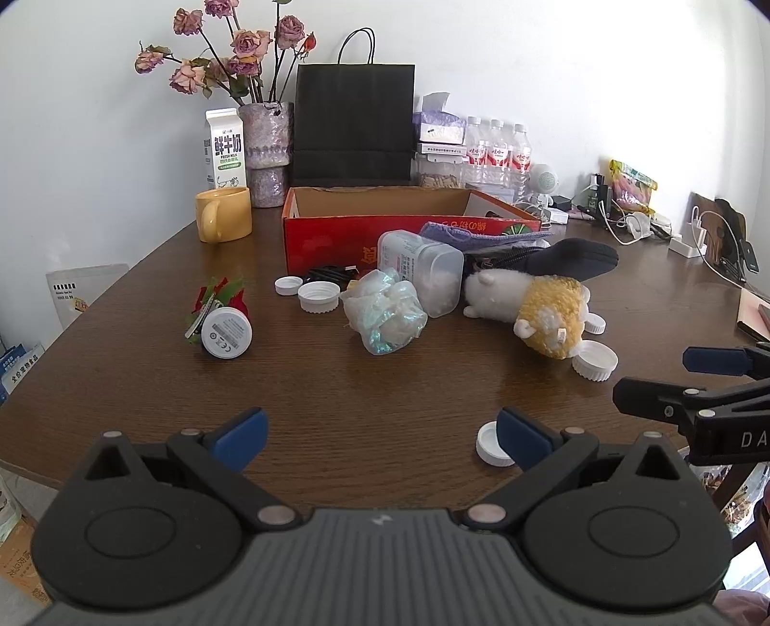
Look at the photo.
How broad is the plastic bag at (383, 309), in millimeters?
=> ~57 millimeters.
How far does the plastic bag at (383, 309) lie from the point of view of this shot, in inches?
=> ~10.1 inches.
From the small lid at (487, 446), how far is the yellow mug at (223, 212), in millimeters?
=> ~497 millimeters.
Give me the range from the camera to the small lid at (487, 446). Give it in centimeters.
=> ~19.2 centimeters.
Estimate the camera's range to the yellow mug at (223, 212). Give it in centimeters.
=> ~50.0 centimeters.
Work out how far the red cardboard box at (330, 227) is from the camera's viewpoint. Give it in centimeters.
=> ~38.0 centimeters.
